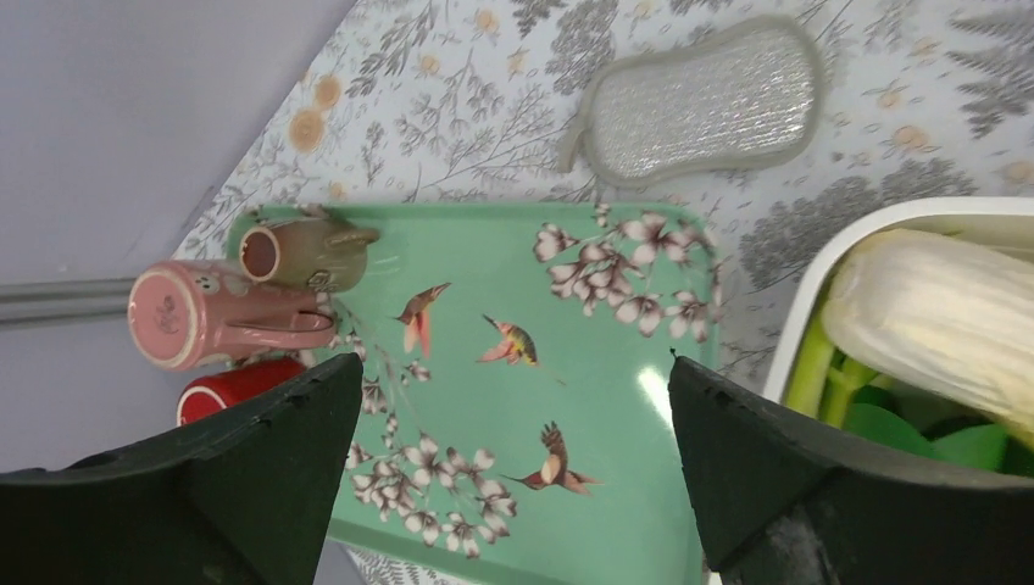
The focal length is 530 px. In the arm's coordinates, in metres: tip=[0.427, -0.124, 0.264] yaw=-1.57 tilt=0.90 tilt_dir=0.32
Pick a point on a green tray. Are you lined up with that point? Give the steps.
Green tray: pixel (550, 366)
Spot straight below the gripper: (641, 313)
Error right in the picture ≈ -0.069 m
Error up in the picture ≈ -0.042 m
Picture right, in the arm's axes = (cos(yaw), sin(yaw)) = (cos(-1.57), sin(-1.57)) = (0.001, -1.000)
Picture up, in the arm's axes = (-sin(yaw), cos(yaw)) = (1.000, 0.001)
Move = error right × picture right + error up × picture up = -0.069 × (0.001, -1.000) + (-0.042) × (1.000, 0.001) = (-0.042, 0.069) m
Target = tip + move = (0.427, -0.124) + (-0.042, 0.069) = (0.385, -0.055) m
Distance to move = √((-0.042)² + 0.069²) = 0.081 m
Lined up (within 0.02 m)? 0.081 ≥ 0.02, so no
